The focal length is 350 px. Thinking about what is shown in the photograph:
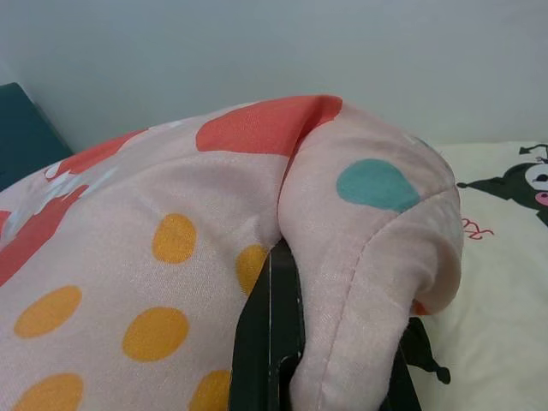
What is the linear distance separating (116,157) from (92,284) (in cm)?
8.4

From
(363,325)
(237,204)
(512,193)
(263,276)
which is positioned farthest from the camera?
(512,193)

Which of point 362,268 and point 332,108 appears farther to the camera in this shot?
point 332,108

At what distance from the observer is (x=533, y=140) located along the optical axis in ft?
2.34

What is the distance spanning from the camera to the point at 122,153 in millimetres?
159

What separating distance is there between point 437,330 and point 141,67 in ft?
2.99

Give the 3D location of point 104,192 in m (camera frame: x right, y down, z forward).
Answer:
(-0.058, -0.004, 0.117)

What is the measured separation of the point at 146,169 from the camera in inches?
4.63

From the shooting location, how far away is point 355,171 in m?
0.10

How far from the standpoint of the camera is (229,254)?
100 mm

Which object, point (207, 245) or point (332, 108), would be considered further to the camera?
point (332, 108)

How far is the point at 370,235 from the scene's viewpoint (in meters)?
0.07

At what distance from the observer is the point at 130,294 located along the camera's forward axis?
0.292 ft

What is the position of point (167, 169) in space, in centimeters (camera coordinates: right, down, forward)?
(-3.6, -1.1, 11.4)

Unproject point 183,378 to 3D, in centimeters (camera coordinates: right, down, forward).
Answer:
(-2.2, 4.1, 8.0)

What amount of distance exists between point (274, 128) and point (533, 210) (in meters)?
0.63

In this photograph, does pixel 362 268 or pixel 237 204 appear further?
pixel 237 204

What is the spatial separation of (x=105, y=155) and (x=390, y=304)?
0.544 ft

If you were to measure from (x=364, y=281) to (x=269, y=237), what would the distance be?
43 millimetres

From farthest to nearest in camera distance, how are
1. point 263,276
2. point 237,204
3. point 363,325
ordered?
point 237,204 → point 263,276 → point 363,325

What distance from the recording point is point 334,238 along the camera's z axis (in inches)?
3.01

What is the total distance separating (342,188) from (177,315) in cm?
5.4

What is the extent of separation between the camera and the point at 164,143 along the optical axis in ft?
0.45
